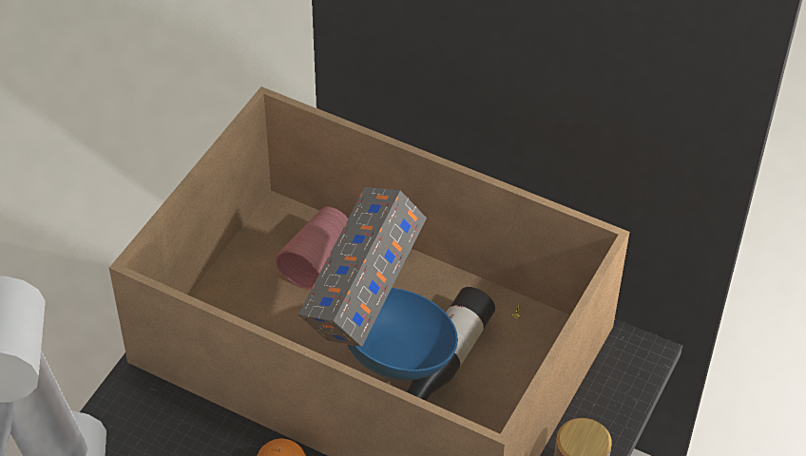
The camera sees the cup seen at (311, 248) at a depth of 2.5 meters.
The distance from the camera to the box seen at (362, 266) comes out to 2.3 meters.
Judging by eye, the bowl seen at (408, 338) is 2.4 meters from the camera.
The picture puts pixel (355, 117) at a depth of 2.8 meters.
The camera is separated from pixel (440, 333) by 2.4 meters.
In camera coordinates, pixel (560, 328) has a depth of 2.5 meters.
